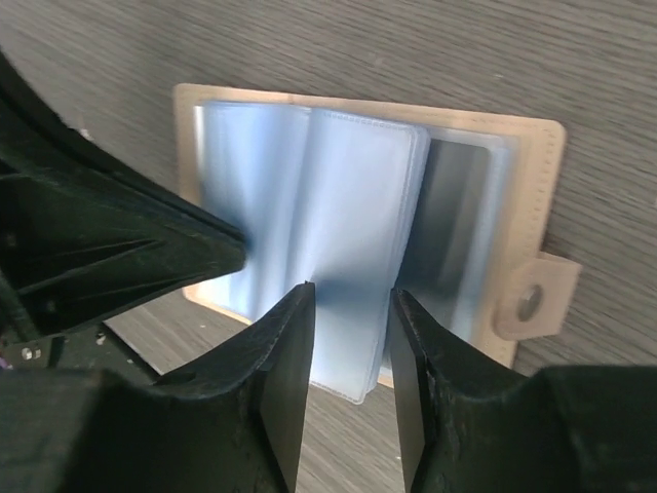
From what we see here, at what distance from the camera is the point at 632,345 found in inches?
5.06

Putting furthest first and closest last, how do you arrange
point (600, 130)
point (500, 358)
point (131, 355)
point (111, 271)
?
point (131, 355) → point (111, 271) → point (500, 358) → point (600, 130)

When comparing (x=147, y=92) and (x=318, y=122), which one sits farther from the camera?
(x=147, y=92)

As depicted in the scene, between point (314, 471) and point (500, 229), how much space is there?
141 mm

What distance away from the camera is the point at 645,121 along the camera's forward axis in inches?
4.70

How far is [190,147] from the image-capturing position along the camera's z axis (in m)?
0.215

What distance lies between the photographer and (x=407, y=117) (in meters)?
0.156

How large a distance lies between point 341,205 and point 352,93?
46mm

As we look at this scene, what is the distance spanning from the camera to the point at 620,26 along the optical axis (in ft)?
0.392

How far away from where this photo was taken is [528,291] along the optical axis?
14.2 cm

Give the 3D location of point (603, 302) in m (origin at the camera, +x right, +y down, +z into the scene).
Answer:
(0.085, 0.017, 0.131)

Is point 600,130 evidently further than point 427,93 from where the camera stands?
No

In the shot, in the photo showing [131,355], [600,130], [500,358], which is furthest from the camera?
[131,355]

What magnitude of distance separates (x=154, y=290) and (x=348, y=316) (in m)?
0.079

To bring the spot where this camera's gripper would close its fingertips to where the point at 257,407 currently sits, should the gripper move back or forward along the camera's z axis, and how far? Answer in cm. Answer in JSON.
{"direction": "back", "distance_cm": 8.0}

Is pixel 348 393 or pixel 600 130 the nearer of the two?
pixel 600 130

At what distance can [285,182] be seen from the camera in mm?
171

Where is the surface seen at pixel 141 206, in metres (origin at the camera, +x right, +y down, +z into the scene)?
(-0.066, -0.014, 0.160)

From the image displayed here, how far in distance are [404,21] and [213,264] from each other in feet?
0.388

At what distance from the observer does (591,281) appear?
13.2 cm

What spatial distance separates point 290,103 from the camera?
7.15 inches

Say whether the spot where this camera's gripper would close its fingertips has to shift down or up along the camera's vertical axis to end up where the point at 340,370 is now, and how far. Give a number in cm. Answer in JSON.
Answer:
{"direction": "down", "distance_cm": 2.9}

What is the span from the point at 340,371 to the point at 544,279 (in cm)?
7.9

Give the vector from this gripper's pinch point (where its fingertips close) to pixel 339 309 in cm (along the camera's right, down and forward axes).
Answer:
(-0.2, 0.5, 1.2)

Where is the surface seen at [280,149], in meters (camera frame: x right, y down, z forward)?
(-0.018, -0.037, 0.171)

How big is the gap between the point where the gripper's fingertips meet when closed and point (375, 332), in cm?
1.7

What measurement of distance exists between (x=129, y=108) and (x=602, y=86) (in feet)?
0.711
